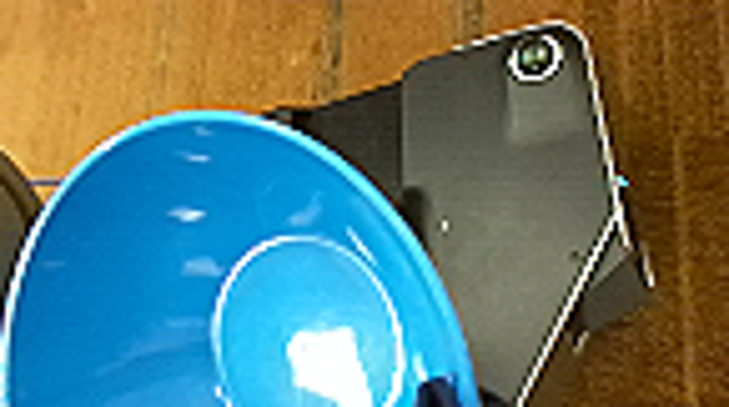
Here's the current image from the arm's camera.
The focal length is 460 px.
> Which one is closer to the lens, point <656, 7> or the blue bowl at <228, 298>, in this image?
the blue bowl at <228, 298>
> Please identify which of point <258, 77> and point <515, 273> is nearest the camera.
point <515, 273>
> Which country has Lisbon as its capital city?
Portugal
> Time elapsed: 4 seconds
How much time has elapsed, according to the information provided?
4 seconds
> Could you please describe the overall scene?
A glossy blue bowl with bright reflections occupies the lower left of the view. Behind it lies a flat, dark grey object with a light edge and a round, ringed feature near its upper corner. Both are seen against a brown wooden surface.
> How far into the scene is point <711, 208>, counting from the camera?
61.3 cm
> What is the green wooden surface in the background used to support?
The wooden surface is brown, not green.
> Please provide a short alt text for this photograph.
A shiny blue bowl is seen beside a dark grey object on a brown wooden surface.
